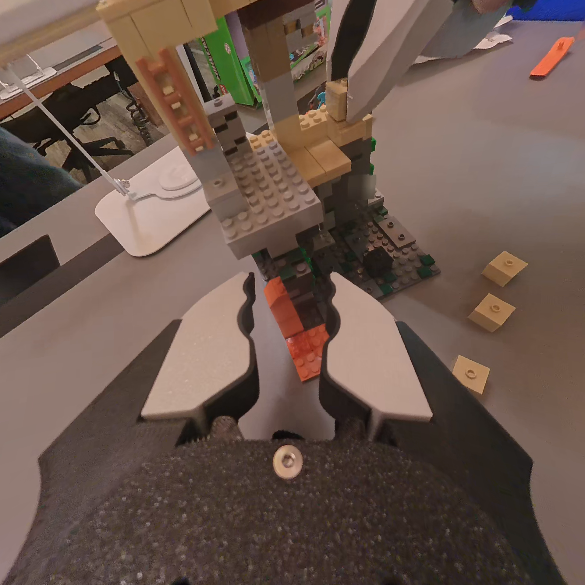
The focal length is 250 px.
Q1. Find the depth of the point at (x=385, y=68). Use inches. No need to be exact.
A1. 4

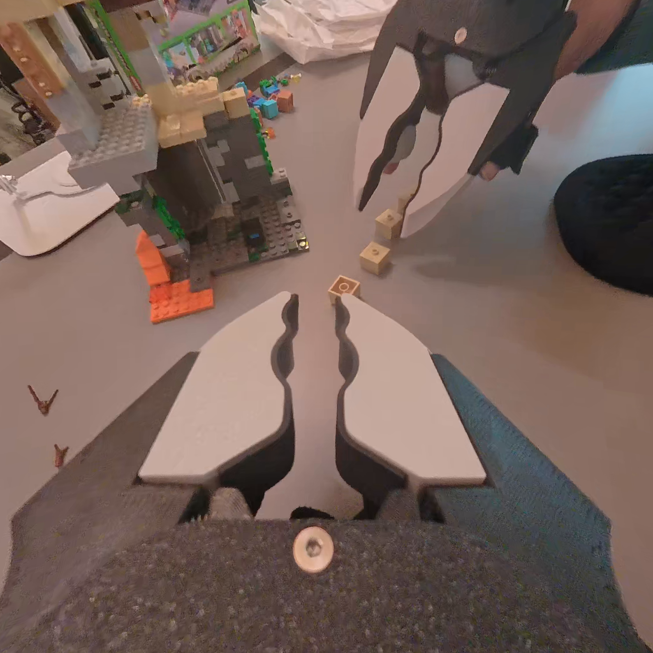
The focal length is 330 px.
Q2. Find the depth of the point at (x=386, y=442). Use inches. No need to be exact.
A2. 3

